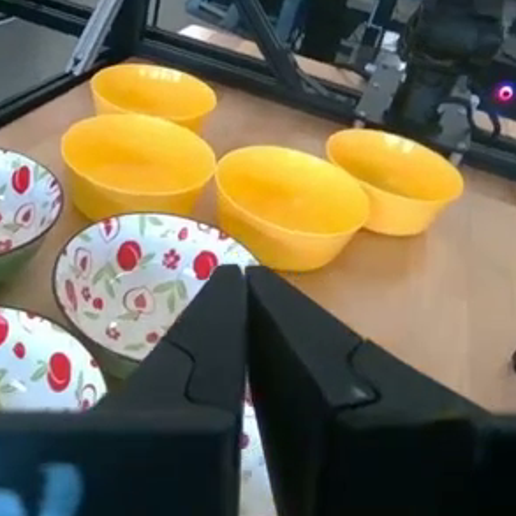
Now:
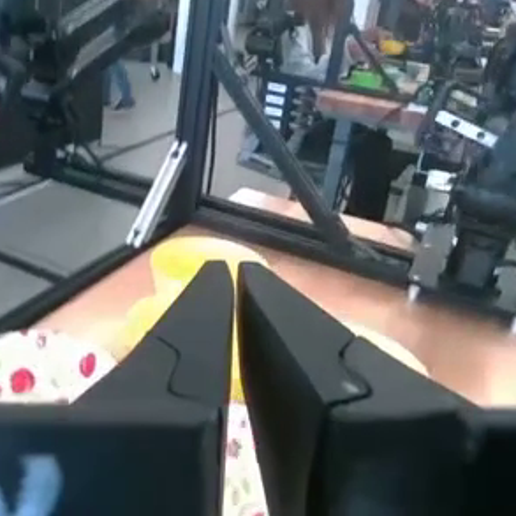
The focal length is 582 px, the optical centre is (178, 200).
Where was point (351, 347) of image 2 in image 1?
on the gripper
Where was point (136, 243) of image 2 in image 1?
[76, 72]
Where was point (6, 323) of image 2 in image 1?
out of view
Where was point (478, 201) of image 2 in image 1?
[431, 37]
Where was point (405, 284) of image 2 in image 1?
[351, 120]
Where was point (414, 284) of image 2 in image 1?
[359, 119]
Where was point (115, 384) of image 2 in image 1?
on the gripper
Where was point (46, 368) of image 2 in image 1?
out of view
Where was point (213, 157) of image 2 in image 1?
out of view
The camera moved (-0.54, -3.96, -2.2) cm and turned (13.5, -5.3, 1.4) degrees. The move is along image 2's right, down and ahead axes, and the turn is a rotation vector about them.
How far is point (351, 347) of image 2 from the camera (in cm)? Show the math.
In image 1: it moves with the camera, so can't triangulate
Depth ≈ 7.2 cm
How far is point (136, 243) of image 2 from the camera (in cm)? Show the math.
In image 1: (76, 72)
Lens distortion: small
With the camera's turn undone = (76, 72) rotated by (-13.5, 5.3, -1.4) degrees = (131, 214)
Shift in y = 214 − 243 = -29 px
Pixels from centre = 214 − 200 = 14 px
Depth = (focal length × move down − pixels from centre × move ahead) / shift = (582 × (-3.96) − 14 × (-2.2)) / (-29) = (-2304.72 − (-30.8)) / (-29) = -2273.92 / (-29) = 78.4 cm
